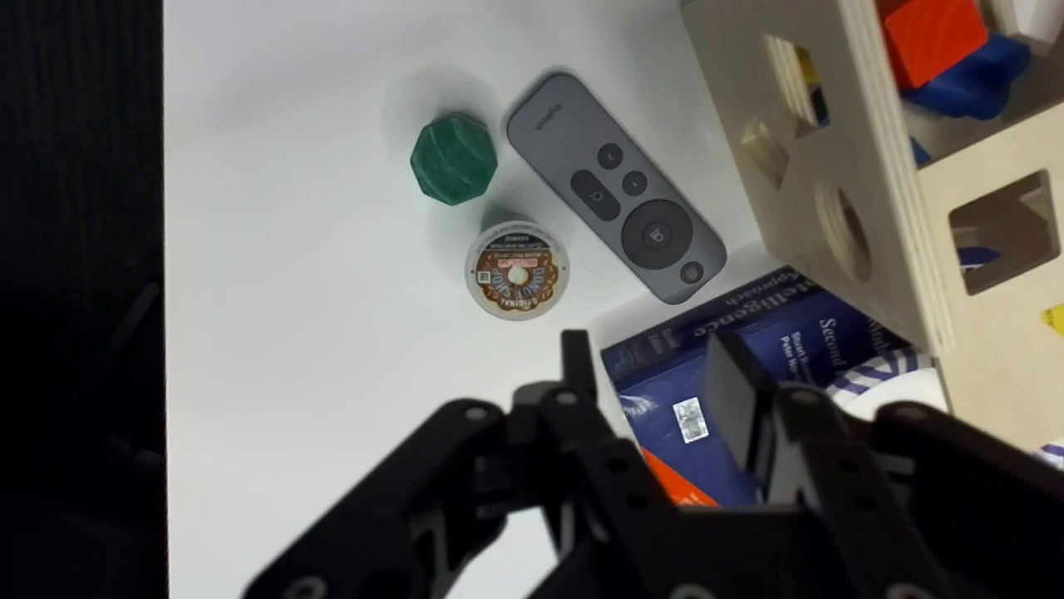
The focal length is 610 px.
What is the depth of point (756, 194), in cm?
31.7
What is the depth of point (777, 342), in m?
0.317
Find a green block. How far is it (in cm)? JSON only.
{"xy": [455, 157], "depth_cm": 27.8}
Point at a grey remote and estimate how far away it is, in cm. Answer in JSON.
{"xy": [594, 133], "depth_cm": 31.3}
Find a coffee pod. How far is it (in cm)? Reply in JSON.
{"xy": [517, 270], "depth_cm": 29.1}
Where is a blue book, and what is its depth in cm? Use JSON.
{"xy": [690, 373], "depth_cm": 31.8}
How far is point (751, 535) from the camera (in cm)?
9.0
